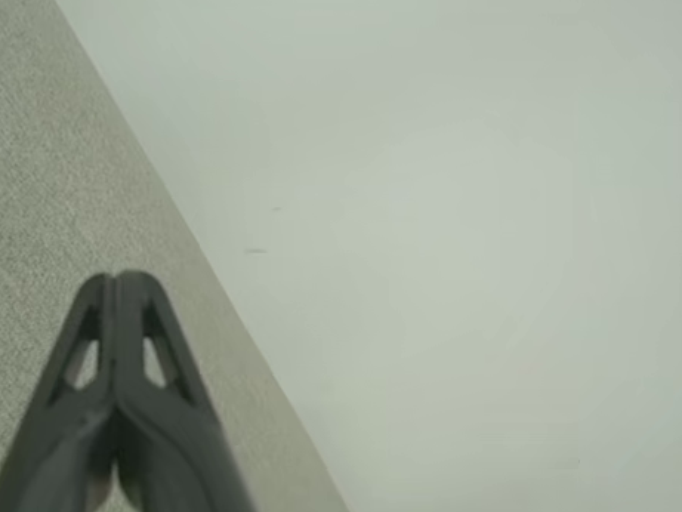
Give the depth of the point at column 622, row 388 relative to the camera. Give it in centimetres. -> 79.3 cm
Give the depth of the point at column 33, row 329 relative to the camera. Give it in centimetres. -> 21.2 cm
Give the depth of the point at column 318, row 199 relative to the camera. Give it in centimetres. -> 63.8 cm
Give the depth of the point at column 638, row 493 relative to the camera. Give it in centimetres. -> 87.3 cm
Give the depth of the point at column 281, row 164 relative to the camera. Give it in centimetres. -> 61.6 cm
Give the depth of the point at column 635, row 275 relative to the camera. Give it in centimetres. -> 72.5 cm
